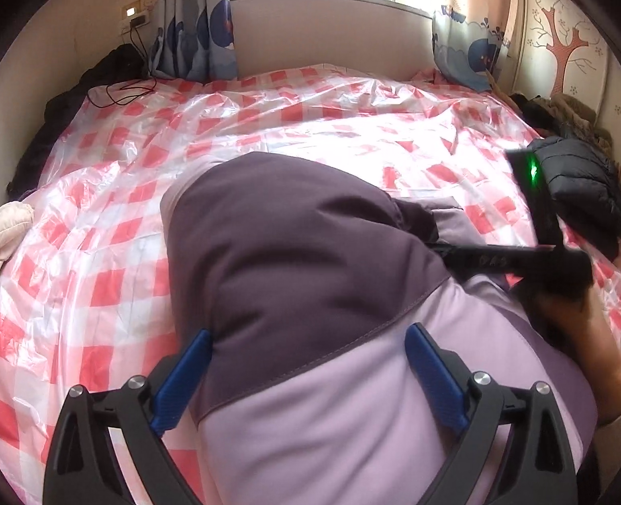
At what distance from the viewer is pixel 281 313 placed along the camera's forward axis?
0.363 feet

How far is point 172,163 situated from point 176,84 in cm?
43.9

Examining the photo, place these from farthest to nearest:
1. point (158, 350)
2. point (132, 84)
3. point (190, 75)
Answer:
1. point (190, 75)
2. point (132, 84)
3. point (158, 350)

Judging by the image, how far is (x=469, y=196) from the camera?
1.172 ft

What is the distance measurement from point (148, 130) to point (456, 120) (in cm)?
86.0

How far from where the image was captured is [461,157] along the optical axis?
0.46 metres

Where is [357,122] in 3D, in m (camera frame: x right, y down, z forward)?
(0.118, -0.326, 0.552)

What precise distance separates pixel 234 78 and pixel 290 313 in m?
0.93

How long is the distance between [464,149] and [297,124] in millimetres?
413

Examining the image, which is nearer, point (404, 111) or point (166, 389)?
point (166, 389)

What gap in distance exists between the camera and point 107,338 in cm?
20.3

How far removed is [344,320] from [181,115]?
0.63 m

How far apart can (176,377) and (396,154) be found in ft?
1.60

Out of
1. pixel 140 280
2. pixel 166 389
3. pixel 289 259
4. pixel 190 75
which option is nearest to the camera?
pixel 166 389

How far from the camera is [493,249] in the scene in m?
0.17

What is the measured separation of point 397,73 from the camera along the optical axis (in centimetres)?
86.3

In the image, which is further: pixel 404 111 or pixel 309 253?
pixel 404 111

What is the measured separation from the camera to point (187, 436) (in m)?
0.14

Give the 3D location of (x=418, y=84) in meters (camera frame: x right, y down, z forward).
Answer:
(0.450, -0.704, 0.789)

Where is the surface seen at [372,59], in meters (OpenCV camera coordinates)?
(0.270, -0.833, 0.802)

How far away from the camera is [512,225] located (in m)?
0.30

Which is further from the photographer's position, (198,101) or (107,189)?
(198,101)

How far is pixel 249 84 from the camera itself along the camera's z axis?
688 mm
